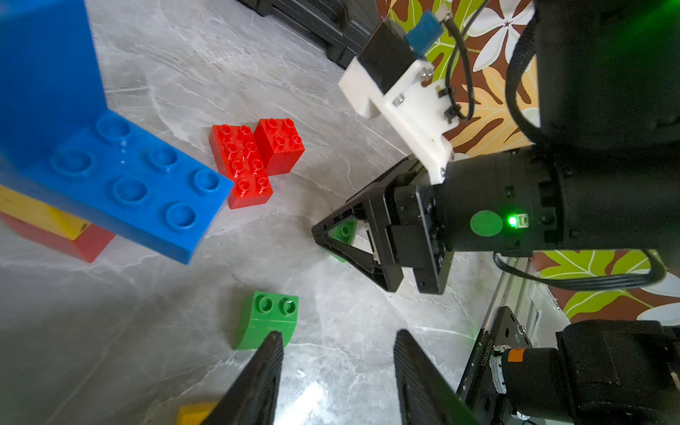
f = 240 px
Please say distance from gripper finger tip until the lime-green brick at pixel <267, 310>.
About 7.1 centimetres straight-line.

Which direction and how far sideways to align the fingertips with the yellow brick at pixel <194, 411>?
About 7.7 centimetres left, I think.

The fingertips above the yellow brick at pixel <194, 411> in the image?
Yes.

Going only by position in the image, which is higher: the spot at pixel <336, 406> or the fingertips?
The fingertips are higher in the image.

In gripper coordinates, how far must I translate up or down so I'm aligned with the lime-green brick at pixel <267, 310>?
Move 3.2 centimetres down.

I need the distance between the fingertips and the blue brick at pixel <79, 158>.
Approximately 10.6 centimetres.

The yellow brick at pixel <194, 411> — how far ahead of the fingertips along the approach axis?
Estimated 0.7 centimetres.

